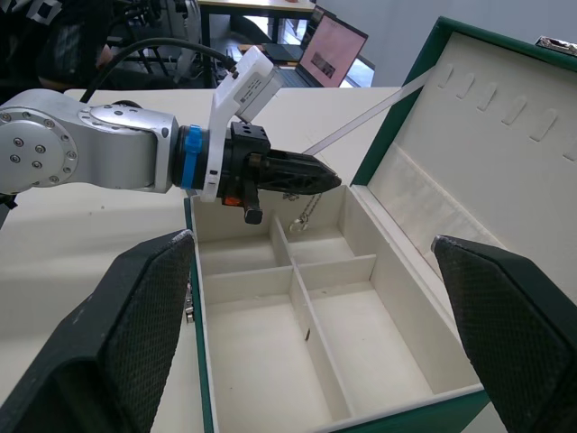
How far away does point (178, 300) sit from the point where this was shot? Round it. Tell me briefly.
9 cm from the camera.

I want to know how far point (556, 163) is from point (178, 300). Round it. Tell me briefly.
Somewhere around 23 cm.

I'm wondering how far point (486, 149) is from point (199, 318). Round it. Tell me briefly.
Best guess: 23 cm.

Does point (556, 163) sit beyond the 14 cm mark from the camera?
Yep

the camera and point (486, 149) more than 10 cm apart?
Yep

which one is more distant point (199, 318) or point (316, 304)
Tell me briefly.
Point (316, 304) sits farther back.

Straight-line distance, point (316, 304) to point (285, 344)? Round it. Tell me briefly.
Roughly 5 cm in a straight line.

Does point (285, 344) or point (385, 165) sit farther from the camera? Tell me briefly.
My answer is point (385, 165).

